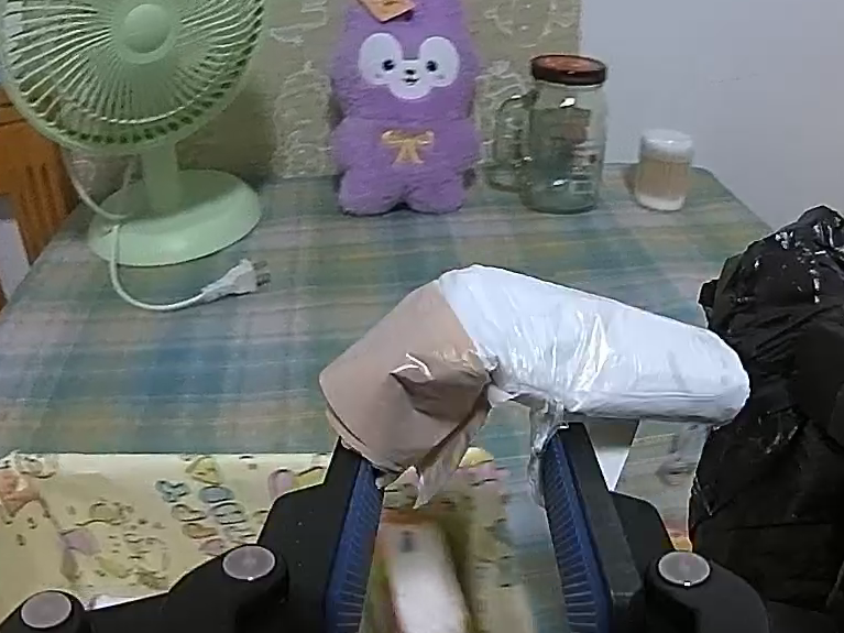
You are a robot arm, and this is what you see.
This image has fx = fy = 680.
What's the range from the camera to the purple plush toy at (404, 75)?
594 mm
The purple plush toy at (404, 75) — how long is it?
180 mm
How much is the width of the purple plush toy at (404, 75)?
126 mm
